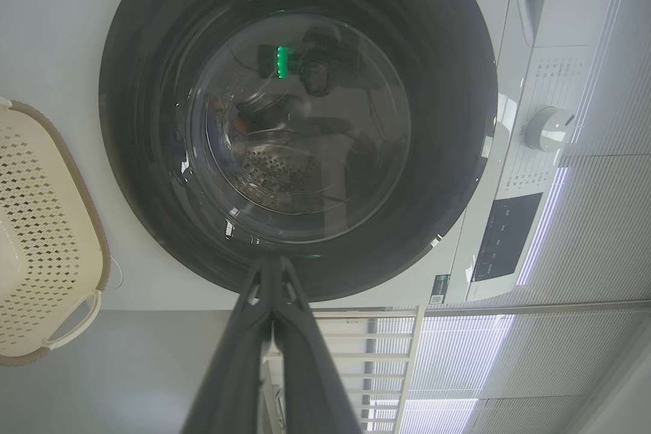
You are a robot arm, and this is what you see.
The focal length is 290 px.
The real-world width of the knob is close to 5.2cm.
